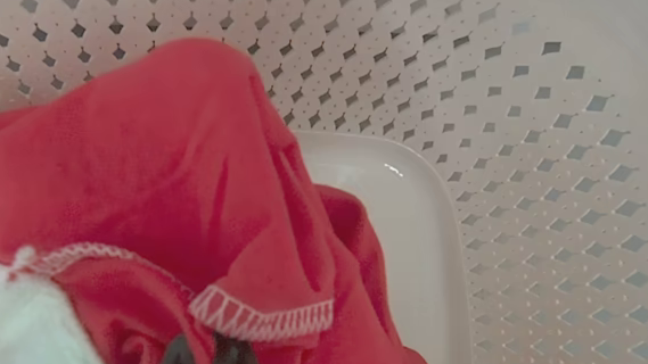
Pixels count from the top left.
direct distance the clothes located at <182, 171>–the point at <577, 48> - 12.0 cm
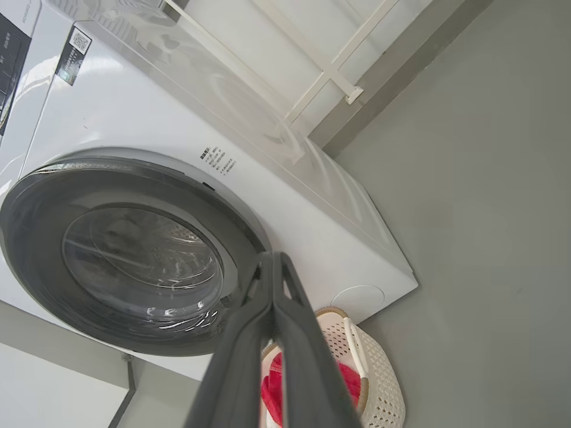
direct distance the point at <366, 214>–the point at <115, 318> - 56.1 cm
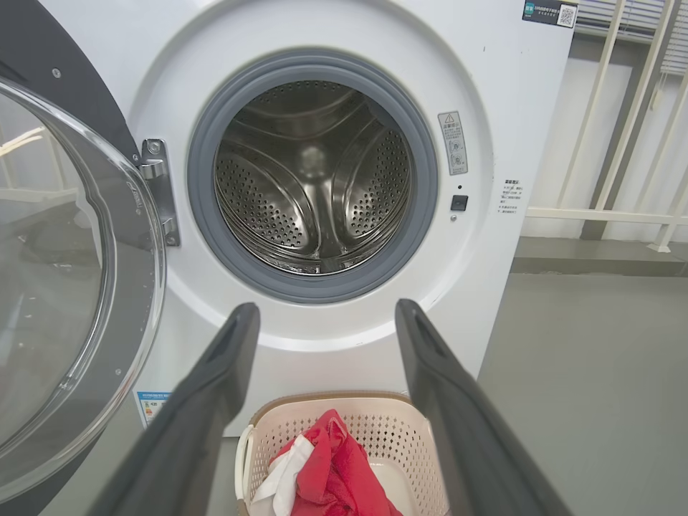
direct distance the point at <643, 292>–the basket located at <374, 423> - 120.2 cm
